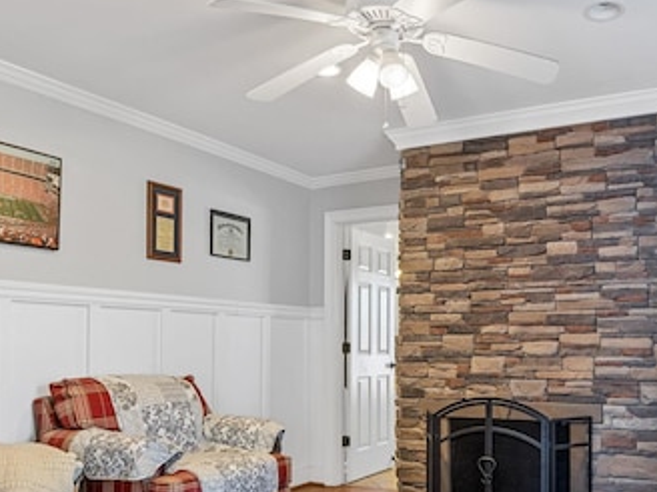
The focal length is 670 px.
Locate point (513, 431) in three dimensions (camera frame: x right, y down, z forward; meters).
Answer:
(0.98, 0.98, 3.36)

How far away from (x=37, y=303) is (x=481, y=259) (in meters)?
2.38

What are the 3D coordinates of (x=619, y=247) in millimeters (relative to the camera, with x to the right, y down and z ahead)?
(1582, 0, 3484)

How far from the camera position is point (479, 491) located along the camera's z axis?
12.2ft

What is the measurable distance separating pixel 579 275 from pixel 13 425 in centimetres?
299

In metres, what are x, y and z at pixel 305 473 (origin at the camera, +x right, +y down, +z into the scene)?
(-0.18, 1.79, 5.17)

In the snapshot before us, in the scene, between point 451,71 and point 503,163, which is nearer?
point 451,71

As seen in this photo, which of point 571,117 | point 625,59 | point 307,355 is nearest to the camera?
point 625,59

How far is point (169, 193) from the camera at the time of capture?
172 inches

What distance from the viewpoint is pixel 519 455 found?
359cm

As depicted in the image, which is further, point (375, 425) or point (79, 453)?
point (375, 425)

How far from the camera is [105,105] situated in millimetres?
4023

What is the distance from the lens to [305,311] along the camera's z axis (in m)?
5.32

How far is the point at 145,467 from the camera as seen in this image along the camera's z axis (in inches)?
118

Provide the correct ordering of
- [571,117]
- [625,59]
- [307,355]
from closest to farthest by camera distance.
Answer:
[625,59], [571,117], [307,355]

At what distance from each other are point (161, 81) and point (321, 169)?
1730 mm

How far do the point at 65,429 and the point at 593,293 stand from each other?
278 cm

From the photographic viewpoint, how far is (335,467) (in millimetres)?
5161

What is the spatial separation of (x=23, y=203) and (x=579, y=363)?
2.97m

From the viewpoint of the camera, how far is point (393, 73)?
256cm

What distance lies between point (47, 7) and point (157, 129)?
137cm

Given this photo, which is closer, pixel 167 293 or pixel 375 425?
pixel 167 293

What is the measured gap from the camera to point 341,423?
521 cm
